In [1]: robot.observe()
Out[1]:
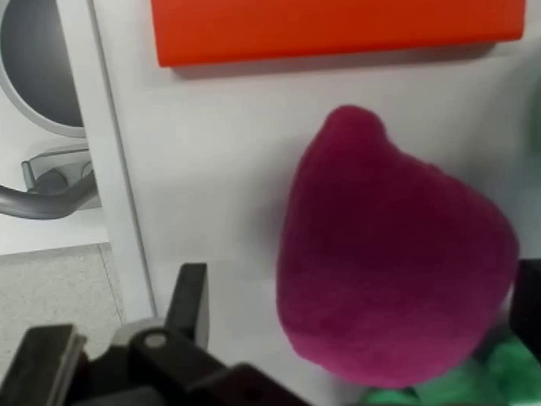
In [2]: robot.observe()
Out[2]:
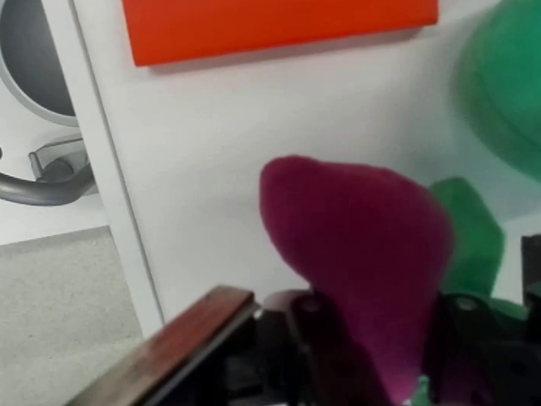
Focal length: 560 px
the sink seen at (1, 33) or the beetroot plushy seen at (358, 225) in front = beetroot plushy
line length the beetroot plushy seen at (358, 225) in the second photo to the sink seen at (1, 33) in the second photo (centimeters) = 51.7
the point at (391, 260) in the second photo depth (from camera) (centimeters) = 15.1
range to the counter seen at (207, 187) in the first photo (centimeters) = 16.6
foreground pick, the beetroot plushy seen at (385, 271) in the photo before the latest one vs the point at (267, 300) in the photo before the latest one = beetroot plushy seen at (385, 271) in the photo before the latest one
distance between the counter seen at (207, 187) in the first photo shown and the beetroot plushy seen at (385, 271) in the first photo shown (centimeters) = 6.0
